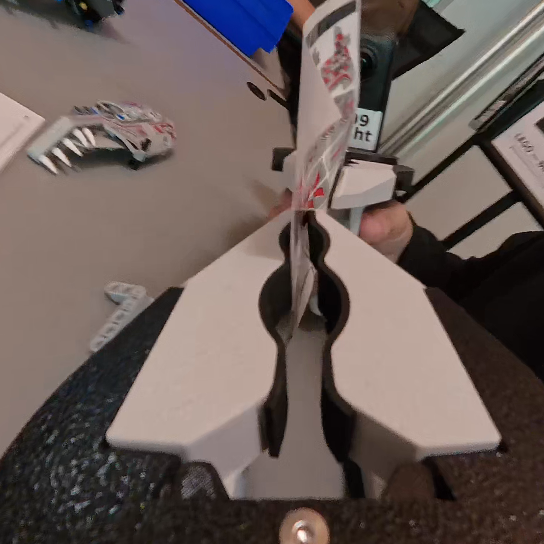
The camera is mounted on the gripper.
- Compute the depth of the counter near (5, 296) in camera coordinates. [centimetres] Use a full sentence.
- In camera coordinates, the counter near (5, 296) has a depth of 19.3 cm.
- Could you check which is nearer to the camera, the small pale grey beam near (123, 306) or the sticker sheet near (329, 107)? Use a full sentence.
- In the comparison between the small pale grey beam near (123, 306) and the sticker sheet near (329, 107), the closer to the camera is the sticker sheet.
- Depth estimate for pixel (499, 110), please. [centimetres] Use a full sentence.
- From the viewpoint of this photo, pixel (499, 110) is 84.6 cm away.
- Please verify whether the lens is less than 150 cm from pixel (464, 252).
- no
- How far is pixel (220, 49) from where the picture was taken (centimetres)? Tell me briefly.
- Looking through the camera, pixel (220, 49) is about 57.4 cm away.
